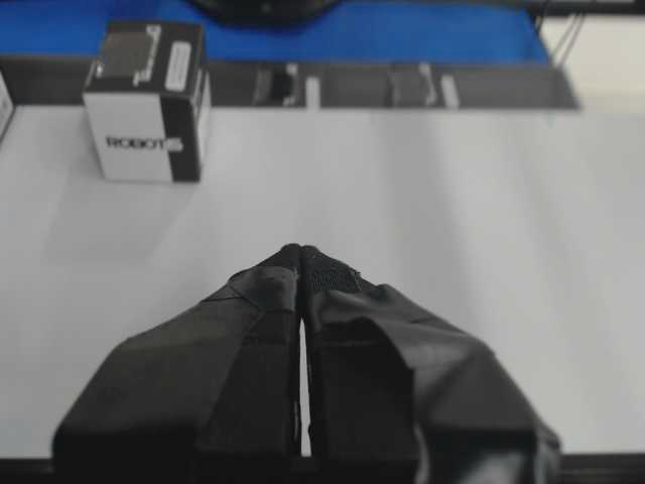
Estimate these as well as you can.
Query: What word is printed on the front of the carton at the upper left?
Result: ROBOTIS
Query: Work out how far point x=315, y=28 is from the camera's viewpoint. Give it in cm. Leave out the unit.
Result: 68.7
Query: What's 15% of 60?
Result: It's 9.
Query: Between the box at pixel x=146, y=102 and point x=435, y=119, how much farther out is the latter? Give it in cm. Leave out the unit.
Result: 8.3
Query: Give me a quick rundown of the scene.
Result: A dark gripper with its two fingers together points out over a mostly bare white surface. A small printed carton sits toward the upper left, near a dark rail along the far edge. Beyond the rail there's a bright blue area.
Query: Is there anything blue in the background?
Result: Yes, along the top.
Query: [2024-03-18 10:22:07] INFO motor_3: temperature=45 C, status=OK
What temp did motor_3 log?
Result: Motor_3 logged 45 C.
